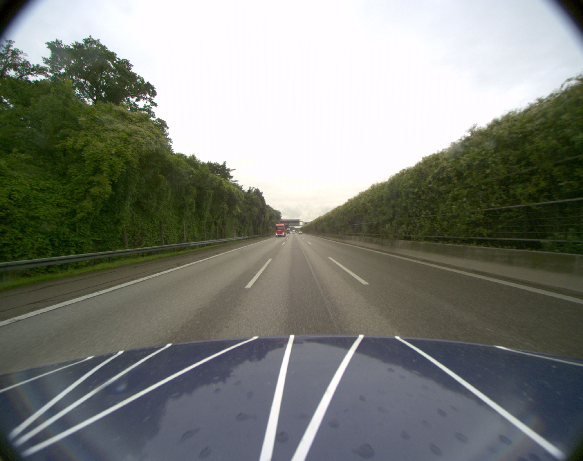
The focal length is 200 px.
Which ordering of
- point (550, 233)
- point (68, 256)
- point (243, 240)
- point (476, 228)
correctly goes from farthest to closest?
point (243, 240)
point (68, 256)
point (476, 228)
point (550, 233)

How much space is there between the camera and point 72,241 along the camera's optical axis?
10320 millimetres

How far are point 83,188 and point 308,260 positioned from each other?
12211mm

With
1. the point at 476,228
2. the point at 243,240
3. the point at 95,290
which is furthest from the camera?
the point at 243,240

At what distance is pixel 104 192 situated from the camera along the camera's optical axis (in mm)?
10668

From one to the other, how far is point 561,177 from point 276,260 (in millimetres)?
10588

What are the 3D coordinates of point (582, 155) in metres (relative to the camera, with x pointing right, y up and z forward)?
(6.88, 1.84, 4.86)

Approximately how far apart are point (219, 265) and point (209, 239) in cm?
1824

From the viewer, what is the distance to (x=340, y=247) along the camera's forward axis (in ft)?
60.0

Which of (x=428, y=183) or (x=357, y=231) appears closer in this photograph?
(x=428, y=183)

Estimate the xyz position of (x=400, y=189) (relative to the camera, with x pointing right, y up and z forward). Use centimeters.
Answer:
(632, 253, 1204)

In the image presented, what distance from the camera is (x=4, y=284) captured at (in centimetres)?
696

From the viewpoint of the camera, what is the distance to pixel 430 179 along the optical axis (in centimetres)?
943

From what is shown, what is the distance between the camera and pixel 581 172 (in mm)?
4753

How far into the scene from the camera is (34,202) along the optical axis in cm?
887

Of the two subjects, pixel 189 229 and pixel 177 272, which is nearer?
pixel 177 272

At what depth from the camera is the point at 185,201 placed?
19799 millimetres

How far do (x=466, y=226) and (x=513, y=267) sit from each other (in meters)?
2.63

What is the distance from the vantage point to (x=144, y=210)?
48.6 feet

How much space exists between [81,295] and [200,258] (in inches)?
303

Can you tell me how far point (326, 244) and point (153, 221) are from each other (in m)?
16.4

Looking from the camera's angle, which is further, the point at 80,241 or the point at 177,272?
the point at 80,241

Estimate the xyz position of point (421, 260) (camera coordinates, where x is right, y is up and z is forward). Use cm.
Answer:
(593, -126, 942)
